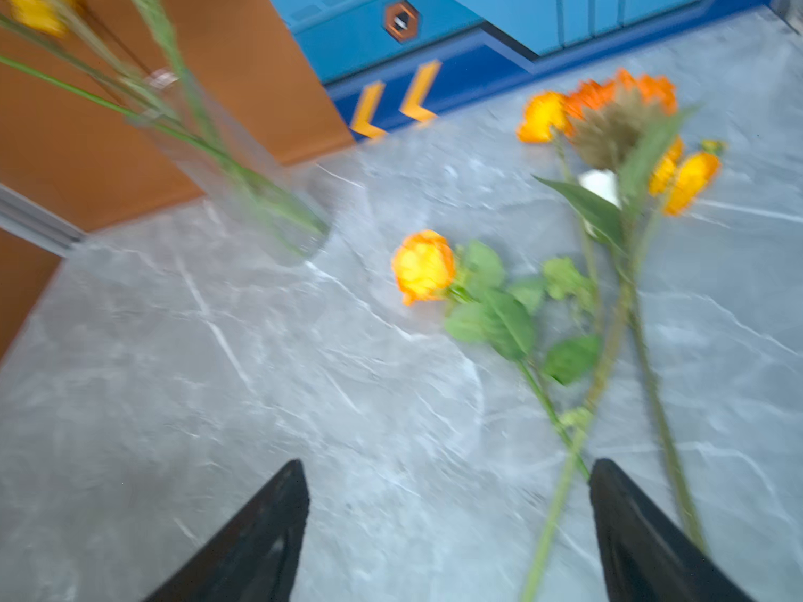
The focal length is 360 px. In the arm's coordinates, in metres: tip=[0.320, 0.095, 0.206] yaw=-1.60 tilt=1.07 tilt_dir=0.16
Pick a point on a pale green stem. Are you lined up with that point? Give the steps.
Pale green stem: at (531, 379)
Spot straight below the gripper: (536, 503)
Offset right in the picture: about 0.007 m
Offset up in the picture: about 0.080 m
Picture right, in the arm's axes = (cos(yaw), sin(yaw)) = (cos(-1.60), sin(-1.60)) = (-0.029, -1.000)
Picture up, in the arm's axes = (-sin(yaw), cos(yaw)) = (1.000, -0.029)
Move = offset right * picture right + offset up * picture up = 0.007 * (-0.029, -1.000) + 0.080 * (1.000, -0.029) = (0.080, -0.009) m
Goal = tip + move = (0.320, 0.095) + (0.080, -0.009) = (0.400, 0.086) m
Length of the move = sqrt(0.080^2 + (-0.009)^2) = 0.081 m
Lined up (within 0.02 m)? 0.081 >= 0.02, so no
